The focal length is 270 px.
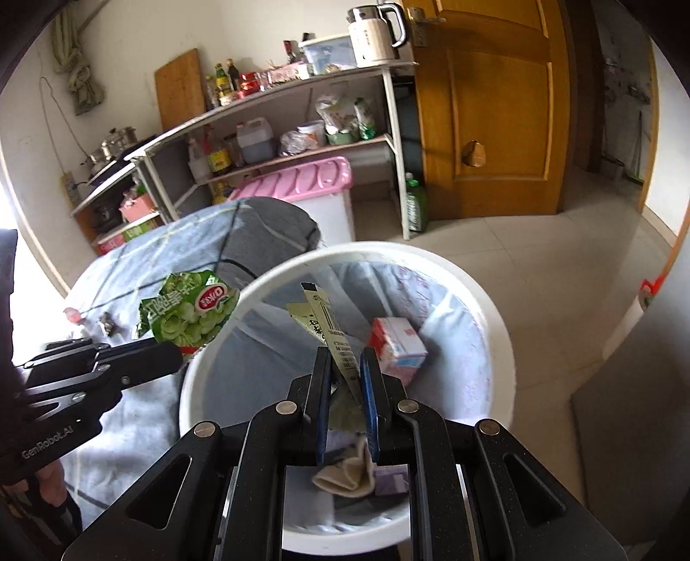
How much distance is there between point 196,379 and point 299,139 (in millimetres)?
1136

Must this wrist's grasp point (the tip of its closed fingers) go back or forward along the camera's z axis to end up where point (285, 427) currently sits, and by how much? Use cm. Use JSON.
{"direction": "back", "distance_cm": 5.9}

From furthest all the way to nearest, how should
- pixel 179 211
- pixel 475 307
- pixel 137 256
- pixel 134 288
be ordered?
1. pixel 179 211
2. pixel 137 256
3. pixel 134 288
4. pixel 475 307

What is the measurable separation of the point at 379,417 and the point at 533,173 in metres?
1.370

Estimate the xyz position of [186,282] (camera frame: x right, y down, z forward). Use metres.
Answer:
(-0.093, -0.005, 0.138)

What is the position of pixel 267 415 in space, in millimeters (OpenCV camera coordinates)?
(-24, 39, 74)

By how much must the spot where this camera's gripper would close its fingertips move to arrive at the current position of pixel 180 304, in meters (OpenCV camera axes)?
(-0.093, -0.028, 0.002)

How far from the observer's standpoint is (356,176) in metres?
1.291

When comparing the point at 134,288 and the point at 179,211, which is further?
the point at 179,211

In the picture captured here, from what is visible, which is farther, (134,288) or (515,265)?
(515,265)

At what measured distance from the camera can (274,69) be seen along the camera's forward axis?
0.862m

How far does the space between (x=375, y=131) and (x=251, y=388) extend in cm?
118.3

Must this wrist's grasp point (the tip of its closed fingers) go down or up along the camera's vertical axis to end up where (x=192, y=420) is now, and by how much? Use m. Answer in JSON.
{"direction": "down", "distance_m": 0.061}

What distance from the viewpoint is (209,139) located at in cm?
101.0

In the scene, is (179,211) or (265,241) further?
(179,211)

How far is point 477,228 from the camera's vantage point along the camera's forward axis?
1.085 m

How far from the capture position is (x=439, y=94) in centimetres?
76.7

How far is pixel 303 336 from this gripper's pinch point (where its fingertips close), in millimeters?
156

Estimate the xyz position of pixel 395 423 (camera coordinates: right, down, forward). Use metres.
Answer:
(0.016, 0.042, 0.075)

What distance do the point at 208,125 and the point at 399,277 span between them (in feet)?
4.217

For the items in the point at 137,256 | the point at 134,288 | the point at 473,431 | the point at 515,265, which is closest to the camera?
the point at 473,431

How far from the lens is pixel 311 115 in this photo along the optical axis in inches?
43.37

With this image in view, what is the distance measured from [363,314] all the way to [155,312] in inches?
8.04

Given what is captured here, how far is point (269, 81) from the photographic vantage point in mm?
884

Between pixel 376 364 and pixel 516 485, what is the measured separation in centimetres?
7.2

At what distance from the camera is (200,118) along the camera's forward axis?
697 mm

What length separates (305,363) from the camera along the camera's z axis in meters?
0.285
